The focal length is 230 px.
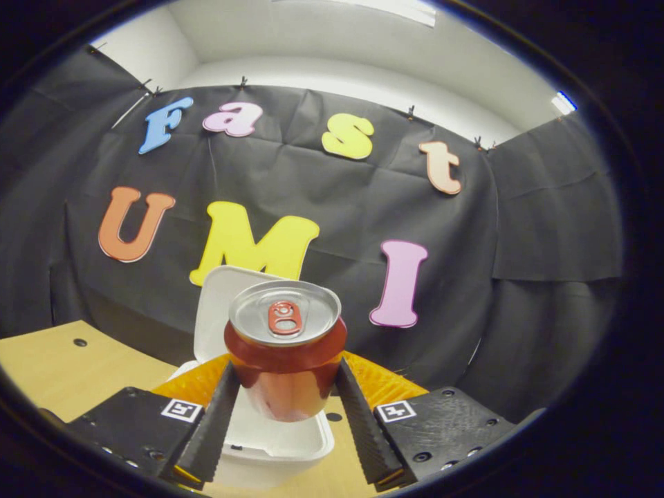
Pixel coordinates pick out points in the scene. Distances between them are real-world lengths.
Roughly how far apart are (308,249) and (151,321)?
581 mm

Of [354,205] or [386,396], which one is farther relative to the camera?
[354,205]

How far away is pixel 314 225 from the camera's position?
637 millimetres

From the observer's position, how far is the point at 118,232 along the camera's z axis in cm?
49.2

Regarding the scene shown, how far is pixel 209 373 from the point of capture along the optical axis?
8.9 cm

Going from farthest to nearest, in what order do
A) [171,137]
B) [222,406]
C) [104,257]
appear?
[171,137] > [104,257] > [222,406]

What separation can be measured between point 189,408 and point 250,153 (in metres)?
0.765

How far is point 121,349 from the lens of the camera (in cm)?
41.3

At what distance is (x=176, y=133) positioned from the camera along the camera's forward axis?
590 mm

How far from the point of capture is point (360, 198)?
2.254 feet

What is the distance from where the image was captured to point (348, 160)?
70.7 cm

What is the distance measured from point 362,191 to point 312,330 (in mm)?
662

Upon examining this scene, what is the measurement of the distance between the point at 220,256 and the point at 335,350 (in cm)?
57.9

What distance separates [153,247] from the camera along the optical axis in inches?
20.87

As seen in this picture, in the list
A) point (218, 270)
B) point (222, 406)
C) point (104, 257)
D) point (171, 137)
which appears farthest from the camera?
point (171, 137)

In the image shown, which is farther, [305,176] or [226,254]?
[305,176]

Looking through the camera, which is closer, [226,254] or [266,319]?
[266,319]

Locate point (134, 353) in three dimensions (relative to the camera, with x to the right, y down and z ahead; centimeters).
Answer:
(-66.3, 41.5, 44.5)

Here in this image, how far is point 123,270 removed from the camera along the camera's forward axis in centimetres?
48.2

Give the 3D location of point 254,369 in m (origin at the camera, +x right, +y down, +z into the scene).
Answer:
(-0.033, 0.063, 0.084)

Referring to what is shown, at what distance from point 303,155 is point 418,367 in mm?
917

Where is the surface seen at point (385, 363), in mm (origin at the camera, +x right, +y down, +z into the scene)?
(194, 419, 625)

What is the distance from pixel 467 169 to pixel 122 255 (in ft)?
4.476
